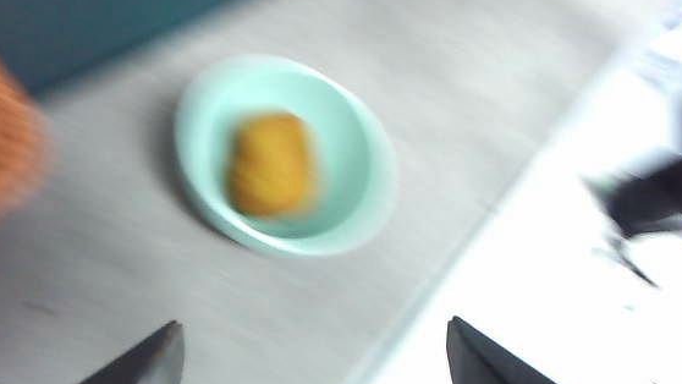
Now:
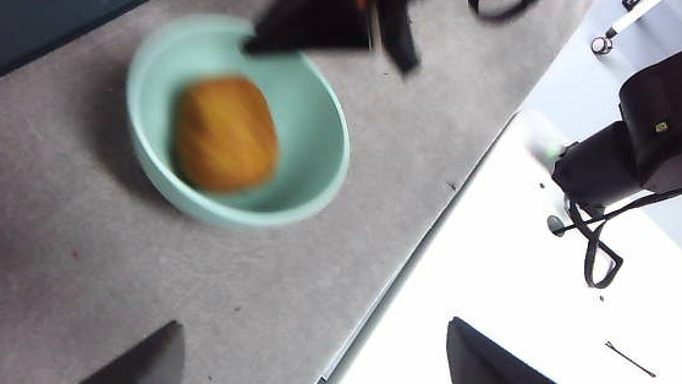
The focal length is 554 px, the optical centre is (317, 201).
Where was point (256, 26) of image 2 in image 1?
moved
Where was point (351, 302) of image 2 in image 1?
[379, 320]
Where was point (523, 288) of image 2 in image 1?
[555, 313]
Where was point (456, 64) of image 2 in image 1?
[493, 84]
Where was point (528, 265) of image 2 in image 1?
[561, 291]
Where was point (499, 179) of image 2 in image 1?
[533, 201]
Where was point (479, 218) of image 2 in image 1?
[512, 240]
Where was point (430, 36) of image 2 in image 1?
[468, 55]
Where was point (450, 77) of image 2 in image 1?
[486, 97]
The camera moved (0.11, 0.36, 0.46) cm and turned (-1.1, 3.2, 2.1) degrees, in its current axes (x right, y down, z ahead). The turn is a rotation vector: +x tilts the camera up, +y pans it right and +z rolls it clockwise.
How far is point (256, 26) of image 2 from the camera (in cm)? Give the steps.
In image 1: it moved, so can't triangulate
Depth ≈ 32.8 cm
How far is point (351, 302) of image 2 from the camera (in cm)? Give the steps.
In image 1: (379, 320)
Lens distortion: small
Without the rotation = (379, 320) rotated by (1.1, -3.2, -2.1) degrees = (352, 307)
Shift in y = 307 - 302 = 5 px, too small to triangulate
Depth ≈ 36.1 cm
